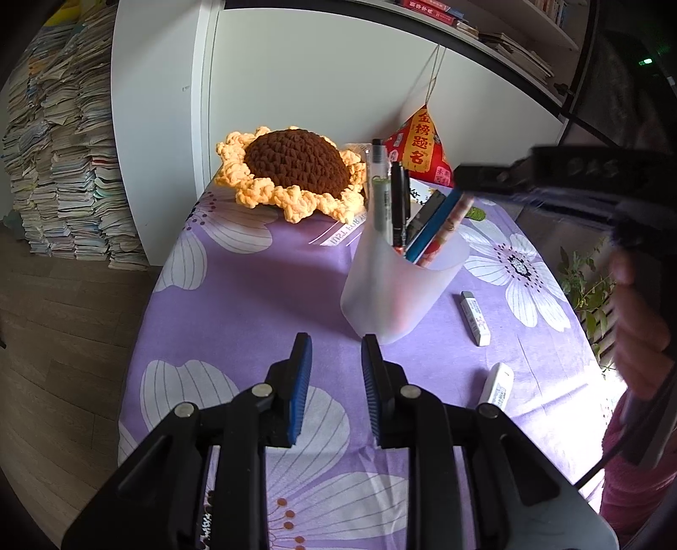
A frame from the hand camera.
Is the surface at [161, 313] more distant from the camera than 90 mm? Yes
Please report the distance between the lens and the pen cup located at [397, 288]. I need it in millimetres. Approximately 158 mm
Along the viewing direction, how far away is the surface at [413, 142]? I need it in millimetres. Approximately 488 mm
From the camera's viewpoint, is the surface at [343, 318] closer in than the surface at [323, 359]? No
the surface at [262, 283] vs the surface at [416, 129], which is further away The surface at [416, 129]
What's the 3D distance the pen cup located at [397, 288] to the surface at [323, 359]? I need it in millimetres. Approximately 81 mm
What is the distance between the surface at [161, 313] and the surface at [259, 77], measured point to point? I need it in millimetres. Approximately 534 mm
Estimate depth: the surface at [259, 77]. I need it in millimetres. Approximately 429 mm
